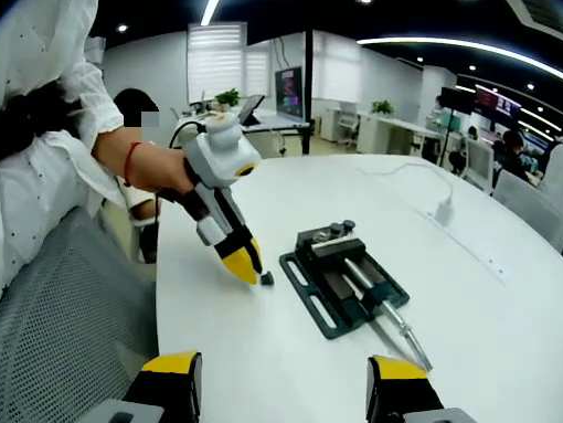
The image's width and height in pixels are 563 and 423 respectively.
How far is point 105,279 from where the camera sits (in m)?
0.216

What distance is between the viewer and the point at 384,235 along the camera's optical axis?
0.412m

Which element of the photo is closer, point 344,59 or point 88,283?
point 88,283

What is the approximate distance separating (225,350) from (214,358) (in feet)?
0.049

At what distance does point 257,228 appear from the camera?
417 mm

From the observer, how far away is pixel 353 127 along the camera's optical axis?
4031 millimetres

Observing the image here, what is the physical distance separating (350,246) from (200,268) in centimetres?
21.4

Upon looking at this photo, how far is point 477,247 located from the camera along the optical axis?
39.1cm

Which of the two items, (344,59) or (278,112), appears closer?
(278,112)

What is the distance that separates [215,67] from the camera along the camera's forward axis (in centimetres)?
362.4

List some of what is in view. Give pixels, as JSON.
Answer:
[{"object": "dark ceiling", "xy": [389, 18]}]

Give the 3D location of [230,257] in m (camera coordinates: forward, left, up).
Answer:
(0.263, 0.059, -0.053)

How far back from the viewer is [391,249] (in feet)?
1.237

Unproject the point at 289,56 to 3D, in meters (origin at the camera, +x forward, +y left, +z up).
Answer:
(3.910, -0.169, 3.079)

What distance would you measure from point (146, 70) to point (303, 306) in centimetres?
454.1

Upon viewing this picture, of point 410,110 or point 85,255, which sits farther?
point 410,110

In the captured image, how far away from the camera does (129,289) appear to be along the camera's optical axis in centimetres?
24.8

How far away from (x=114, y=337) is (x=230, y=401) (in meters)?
0.144
